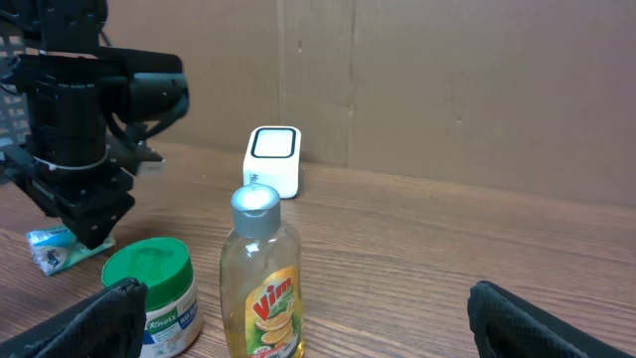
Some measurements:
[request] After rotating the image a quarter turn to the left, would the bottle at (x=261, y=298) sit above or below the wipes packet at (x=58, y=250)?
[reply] above
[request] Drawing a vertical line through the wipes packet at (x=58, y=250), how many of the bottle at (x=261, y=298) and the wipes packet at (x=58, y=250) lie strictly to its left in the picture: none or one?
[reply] none
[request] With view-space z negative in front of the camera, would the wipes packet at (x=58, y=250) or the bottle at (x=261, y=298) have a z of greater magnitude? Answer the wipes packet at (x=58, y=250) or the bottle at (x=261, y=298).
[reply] the wipes packet
